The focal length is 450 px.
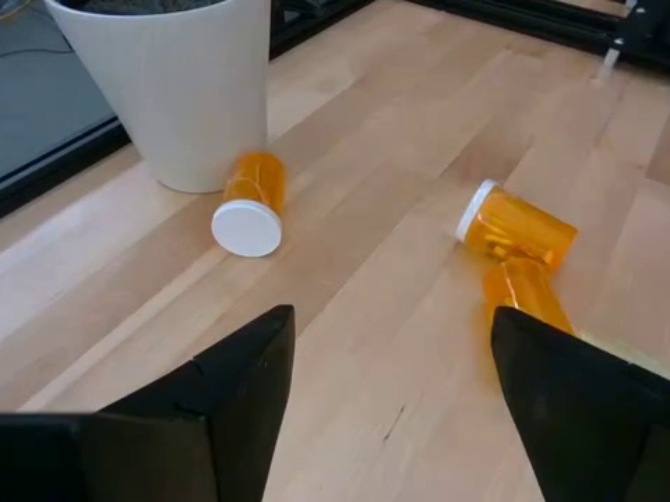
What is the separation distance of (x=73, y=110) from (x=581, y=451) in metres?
2.46

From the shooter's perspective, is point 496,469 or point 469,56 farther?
point 469,56

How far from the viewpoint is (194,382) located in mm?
70

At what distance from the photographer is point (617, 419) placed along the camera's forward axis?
5.9 cm

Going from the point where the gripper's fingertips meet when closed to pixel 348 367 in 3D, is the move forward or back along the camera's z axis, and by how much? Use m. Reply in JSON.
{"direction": "forward", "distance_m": 0.151}

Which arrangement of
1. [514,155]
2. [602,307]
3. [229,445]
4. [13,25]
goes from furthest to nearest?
[13,25] > [514,155] > [602,307] > [229,445]

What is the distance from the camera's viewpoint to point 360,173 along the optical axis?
0.38 m

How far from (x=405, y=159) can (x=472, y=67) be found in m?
0.19

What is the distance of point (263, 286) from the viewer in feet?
0.98

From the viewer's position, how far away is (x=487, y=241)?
0.30m

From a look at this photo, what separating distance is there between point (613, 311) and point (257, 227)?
237 mm

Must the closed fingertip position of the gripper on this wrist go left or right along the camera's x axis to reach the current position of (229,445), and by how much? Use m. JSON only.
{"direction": "left", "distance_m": 0.031}

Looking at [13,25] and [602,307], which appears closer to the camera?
[602,307]

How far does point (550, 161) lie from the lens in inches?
15.26

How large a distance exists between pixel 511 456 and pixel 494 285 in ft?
0.33

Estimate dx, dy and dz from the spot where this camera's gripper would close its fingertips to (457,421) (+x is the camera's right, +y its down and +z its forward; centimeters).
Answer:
(5.1, 7.1, 12.9)

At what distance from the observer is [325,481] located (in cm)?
21.9

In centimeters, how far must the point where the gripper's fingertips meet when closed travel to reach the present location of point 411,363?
16.1

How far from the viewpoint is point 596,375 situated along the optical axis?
0.07 metres

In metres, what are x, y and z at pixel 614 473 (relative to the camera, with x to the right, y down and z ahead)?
(0.039, 0.031, 0.060)

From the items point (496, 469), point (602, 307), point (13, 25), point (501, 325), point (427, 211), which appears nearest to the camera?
point (501, 325)

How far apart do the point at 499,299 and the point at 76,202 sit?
1.037ft

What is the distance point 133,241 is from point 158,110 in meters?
0.09

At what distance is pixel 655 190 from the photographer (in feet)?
1.19

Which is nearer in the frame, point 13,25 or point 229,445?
point 229,445

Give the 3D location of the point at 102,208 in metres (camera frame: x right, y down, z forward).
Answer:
(-0.176, -0.032, 0.347)

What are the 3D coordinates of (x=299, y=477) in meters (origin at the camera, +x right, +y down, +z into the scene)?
(-0.017, 0.111, 0.221)
